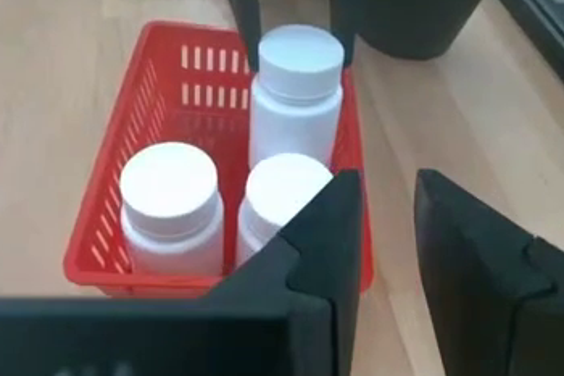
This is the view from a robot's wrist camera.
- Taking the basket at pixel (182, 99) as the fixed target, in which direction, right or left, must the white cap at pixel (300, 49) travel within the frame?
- left
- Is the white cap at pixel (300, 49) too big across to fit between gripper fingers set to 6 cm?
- no
